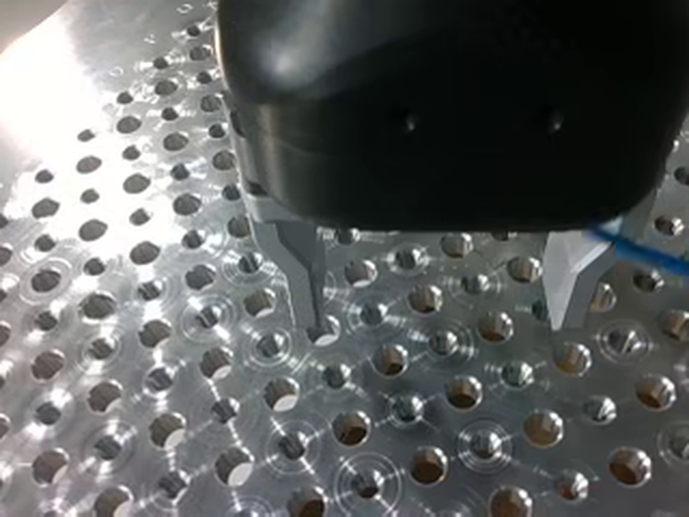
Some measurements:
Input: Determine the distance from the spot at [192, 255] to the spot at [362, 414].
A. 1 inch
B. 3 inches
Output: B. 3 inches
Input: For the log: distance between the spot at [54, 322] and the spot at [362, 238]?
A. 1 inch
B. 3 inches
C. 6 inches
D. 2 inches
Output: B. 3 inches
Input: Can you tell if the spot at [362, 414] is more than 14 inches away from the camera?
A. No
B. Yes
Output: A. No
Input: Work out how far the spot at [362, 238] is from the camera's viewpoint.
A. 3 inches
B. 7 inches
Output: B. 7 inches
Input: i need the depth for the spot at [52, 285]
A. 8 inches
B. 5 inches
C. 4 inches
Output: A. 8 inches
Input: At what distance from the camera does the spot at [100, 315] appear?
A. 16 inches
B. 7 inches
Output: B. 7 inches
